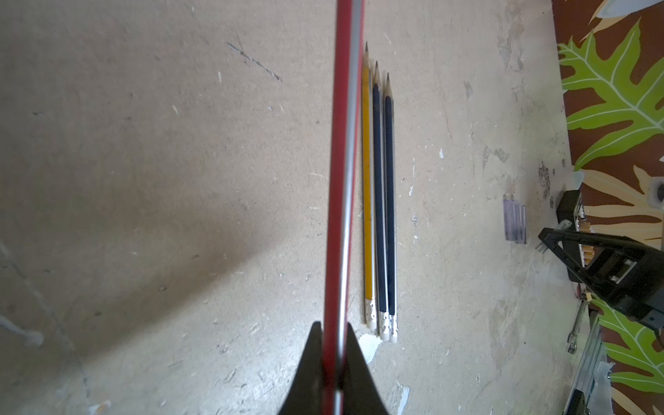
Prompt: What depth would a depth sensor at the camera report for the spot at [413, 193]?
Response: roughly 7.7 inches

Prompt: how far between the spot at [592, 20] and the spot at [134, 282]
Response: roughly 28.5 inches

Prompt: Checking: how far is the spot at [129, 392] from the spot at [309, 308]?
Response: roughly 3.4 inches

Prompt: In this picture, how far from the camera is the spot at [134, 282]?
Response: roughly 3.9 inches

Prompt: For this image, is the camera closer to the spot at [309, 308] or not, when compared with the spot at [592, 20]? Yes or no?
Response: yes

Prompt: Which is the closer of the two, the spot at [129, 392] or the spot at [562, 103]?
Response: the spot at [129, 392]

